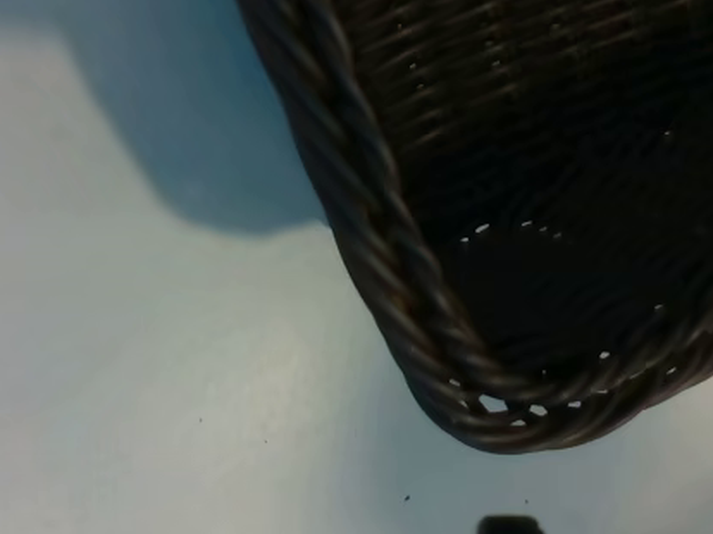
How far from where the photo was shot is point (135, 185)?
21.0 cm

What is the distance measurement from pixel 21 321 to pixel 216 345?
46 mm

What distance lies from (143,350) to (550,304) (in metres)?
0.10

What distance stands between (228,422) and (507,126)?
10.6 cm

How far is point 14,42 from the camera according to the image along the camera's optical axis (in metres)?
0.19

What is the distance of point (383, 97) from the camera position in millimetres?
218

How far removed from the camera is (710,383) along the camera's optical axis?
29.4cm

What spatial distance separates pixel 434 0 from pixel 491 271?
0.220ft

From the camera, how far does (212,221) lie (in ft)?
0.72

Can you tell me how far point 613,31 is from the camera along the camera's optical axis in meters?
0.24

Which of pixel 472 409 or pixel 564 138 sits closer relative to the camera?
pixel 472 409

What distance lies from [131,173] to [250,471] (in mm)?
85

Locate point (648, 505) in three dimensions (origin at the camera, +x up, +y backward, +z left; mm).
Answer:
(-79, -295, -97)

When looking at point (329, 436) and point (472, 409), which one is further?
point (329, 436)

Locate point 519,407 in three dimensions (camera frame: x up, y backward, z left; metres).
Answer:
(-0.028, -0.177, -0.032)

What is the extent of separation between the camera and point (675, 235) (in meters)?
0.21

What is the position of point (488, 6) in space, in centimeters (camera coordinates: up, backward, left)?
(6.5, -22.2, -3.3)

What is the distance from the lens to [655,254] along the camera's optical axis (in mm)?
204

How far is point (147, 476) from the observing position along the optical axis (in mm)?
227

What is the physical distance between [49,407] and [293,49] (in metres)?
0.11
